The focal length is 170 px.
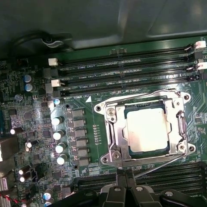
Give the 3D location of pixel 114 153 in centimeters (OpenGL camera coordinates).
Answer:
(1.1, -5.2, -17.6)

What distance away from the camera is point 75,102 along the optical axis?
0.182 m

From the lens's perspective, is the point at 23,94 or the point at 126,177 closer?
the point at 126,177

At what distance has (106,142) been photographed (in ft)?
0.596

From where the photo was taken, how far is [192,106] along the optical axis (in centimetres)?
17.7

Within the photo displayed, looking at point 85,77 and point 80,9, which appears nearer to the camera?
point 80,9

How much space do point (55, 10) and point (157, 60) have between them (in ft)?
0.358

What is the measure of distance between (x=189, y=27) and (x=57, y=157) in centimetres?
18.5

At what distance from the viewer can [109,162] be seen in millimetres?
181

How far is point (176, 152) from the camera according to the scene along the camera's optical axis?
0.570 feet

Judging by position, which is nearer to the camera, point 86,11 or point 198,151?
point 86,11

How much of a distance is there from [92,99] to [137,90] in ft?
0.160

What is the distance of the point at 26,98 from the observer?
0.184 m

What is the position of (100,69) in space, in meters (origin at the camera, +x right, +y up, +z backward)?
(-0.003, 0.035, -0.177)

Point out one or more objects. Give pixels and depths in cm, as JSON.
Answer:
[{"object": "closed silvery cpu cover", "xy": [178, 126], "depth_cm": 17.3}, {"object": "dull silver square cpu", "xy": [146, 129], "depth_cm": 17.2}]

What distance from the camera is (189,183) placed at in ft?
0.575

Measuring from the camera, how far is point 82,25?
0.444 feet

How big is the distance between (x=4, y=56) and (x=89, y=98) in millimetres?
94
